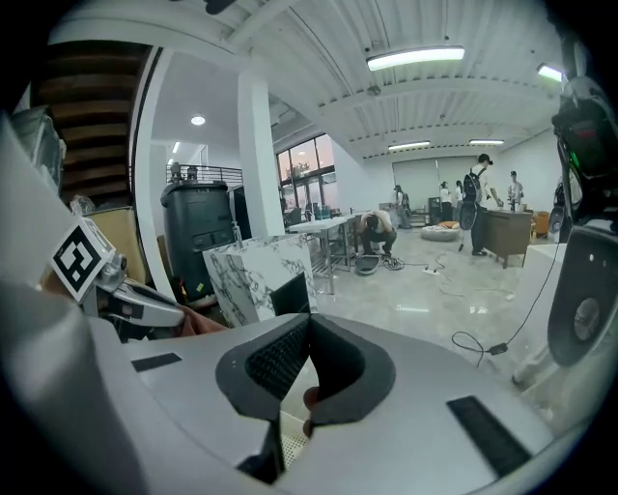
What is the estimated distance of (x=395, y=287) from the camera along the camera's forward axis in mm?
1465

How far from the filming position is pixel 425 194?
4.264m

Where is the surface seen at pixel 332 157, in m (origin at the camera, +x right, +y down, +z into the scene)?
(1.018, -3.679, 5.735)

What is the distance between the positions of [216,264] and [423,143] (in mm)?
5160

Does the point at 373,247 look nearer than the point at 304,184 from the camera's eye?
Yes

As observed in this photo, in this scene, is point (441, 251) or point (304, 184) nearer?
point (441, 251)

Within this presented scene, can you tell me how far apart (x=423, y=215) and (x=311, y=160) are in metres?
5.206

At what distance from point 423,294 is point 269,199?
68.86 inches

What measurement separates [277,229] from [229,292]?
735 millimetres

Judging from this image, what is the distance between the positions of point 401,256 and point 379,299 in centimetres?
136.3

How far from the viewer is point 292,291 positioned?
29.43 inches

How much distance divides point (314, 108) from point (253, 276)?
2.929 meters

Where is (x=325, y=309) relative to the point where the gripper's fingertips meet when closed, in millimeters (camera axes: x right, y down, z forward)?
(170, 597, 1229)

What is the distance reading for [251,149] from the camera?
1082 mm

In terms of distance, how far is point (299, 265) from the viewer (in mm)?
814

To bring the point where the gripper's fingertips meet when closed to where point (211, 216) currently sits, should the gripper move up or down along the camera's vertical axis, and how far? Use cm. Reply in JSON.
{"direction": "up", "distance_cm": 27.3}

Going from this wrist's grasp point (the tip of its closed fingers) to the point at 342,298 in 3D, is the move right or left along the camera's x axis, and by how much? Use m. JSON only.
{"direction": "right", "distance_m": 0.361}

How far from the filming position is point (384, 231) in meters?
2.184

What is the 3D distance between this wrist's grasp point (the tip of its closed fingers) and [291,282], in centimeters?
66.3

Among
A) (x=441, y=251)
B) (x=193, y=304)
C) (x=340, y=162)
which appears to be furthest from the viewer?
(x=340, y=162)

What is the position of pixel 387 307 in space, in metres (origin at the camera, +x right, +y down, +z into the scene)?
(0.720, 0.598, 1.179)

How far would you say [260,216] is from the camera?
3.922 feet

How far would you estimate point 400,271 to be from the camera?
1815 millimetres

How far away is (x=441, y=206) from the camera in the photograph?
3831mm

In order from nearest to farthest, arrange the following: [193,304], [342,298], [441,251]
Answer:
[193,304], [342,298], [441,251]

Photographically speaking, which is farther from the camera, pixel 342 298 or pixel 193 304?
pixel 342 298

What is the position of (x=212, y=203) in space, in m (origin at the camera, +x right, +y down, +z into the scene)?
(-0.808, -0.329, 1.081)
